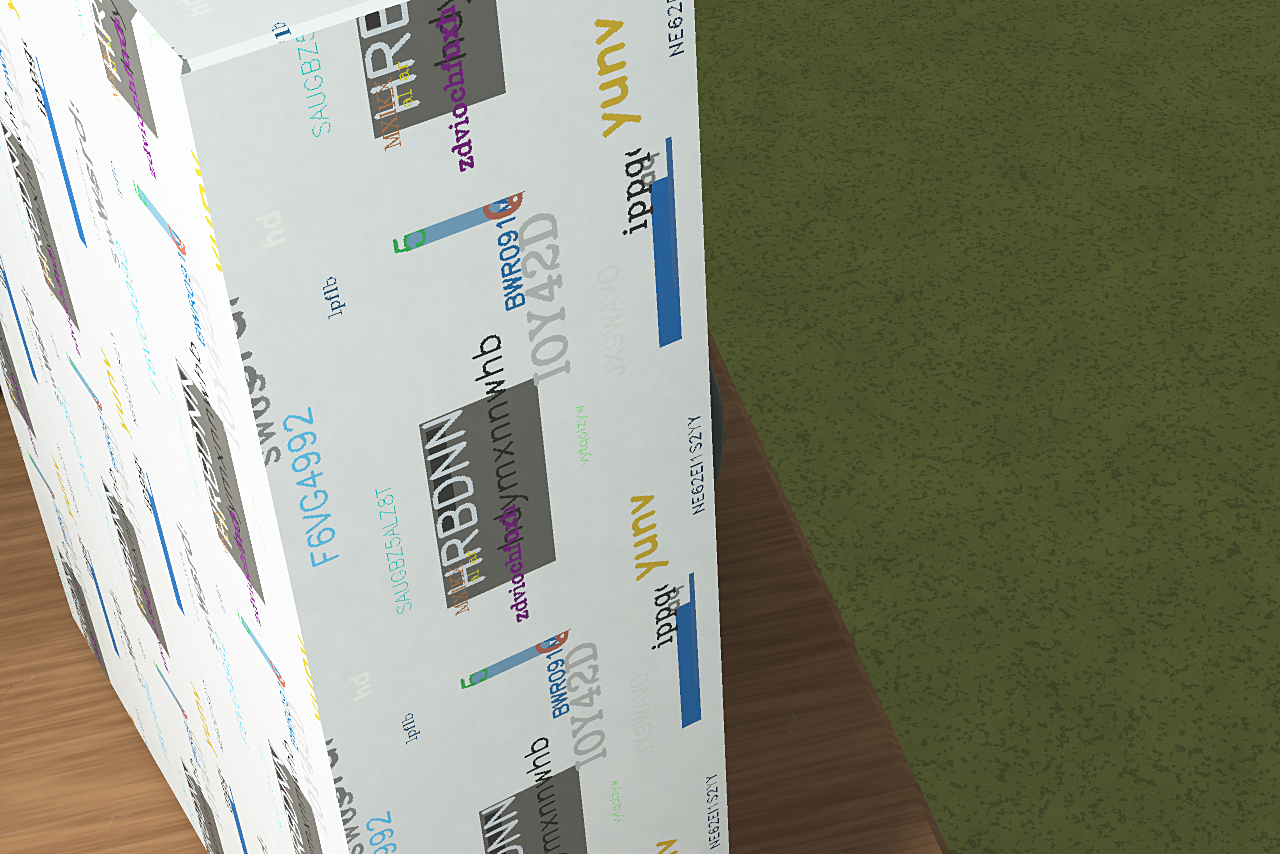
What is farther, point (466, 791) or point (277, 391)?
point (466, 791)

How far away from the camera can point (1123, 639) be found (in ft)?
5.469

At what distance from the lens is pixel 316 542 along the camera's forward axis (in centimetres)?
23.1

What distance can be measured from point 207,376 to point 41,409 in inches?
5.34

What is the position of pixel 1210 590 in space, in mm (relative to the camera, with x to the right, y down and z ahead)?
(451, 129, 1703)

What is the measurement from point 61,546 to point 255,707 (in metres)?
0.134

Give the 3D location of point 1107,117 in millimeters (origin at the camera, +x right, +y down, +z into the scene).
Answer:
(486, -322, 2240)

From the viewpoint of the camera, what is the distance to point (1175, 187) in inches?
84.07

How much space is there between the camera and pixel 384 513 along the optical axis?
0.234m

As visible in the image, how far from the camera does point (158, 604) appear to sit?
321 mm

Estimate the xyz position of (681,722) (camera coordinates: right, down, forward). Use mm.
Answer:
(5, 39, 282)

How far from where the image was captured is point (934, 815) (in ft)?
5.065

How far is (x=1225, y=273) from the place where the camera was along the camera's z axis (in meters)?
2.022

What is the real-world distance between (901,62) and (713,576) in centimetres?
213.7

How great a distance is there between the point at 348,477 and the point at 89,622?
19.6cm

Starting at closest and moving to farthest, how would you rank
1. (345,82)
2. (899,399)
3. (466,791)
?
(345,82), (466,791), (899,399)

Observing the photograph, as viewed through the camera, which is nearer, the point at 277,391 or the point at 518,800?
the point at 277,391

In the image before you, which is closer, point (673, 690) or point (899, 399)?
point (673, 690)

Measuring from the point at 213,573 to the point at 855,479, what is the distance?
1.574 meters

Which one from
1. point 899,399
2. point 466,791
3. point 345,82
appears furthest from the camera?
point 899,399

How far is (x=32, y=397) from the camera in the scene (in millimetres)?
359

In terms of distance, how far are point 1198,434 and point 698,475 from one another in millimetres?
1659

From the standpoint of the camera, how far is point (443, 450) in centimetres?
23.3
